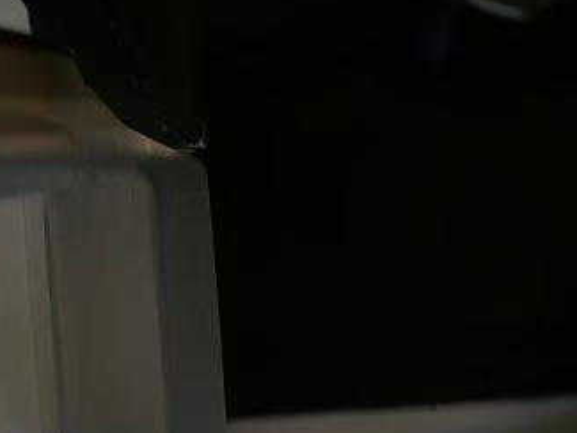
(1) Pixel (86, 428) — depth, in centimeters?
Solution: Looks like 34.6 cm.
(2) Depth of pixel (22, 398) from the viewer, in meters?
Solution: Somewhere near 0.349 m.
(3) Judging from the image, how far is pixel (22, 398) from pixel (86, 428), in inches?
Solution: Close to 1.3 in.
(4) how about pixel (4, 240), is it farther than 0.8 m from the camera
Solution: No
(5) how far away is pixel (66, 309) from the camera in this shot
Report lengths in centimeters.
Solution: 34.8 cm from the camera.
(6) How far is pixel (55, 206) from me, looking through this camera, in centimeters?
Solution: About 33.8 cm from the camera.
